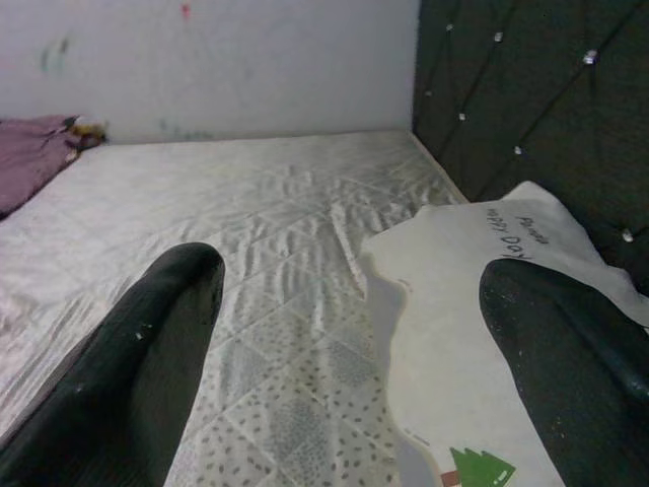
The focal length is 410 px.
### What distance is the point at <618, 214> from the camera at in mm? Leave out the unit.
515

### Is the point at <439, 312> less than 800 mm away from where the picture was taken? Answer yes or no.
yes

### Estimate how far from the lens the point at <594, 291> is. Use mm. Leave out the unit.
77

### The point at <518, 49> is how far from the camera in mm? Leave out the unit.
713

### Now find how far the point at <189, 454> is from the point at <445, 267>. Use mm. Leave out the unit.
370

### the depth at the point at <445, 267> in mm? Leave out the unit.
499

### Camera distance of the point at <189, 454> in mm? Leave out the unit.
468

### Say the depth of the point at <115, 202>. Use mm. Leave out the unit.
1006

